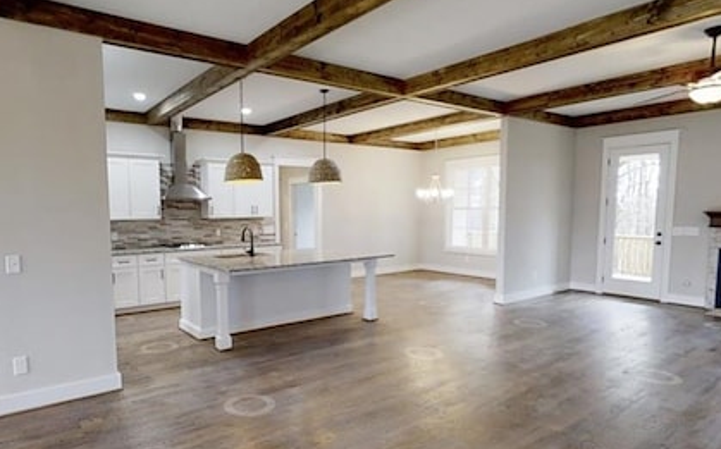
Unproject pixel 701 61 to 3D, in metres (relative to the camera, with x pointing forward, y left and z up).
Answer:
(5.28, -3.42, 1.65)

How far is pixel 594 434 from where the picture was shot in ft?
10.0

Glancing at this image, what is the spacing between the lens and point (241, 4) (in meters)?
3.22

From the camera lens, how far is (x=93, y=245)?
3.21 metres

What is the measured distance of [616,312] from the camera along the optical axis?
6567 mm

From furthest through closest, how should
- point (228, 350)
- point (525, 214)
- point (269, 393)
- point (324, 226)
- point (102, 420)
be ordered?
point (324, 226)
point (525, 214)
point (228, 350)
point (269, 393)
point (102, 420)

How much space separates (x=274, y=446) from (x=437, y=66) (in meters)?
4.01

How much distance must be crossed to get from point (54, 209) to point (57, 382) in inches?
50.7

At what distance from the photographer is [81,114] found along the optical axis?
314 centimetres

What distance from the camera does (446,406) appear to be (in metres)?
3.35

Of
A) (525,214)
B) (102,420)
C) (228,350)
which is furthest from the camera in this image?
(525,214)

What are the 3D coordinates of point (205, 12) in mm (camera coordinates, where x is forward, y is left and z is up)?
(3325, 1159, 1549)

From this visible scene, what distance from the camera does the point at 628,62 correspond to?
5.19 meters

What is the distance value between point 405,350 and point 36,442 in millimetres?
3209

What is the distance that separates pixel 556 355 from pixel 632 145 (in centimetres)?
436

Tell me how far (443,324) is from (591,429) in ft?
8.53

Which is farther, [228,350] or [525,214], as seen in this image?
[525,214]

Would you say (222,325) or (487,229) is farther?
(487,229)

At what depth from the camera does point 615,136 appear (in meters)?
7.71

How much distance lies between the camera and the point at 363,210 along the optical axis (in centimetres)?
927

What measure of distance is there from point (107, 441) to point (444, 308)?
476 centimetres

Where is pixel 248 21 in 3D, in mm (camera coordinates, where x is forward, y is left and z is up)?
(3520, 884, 1554)
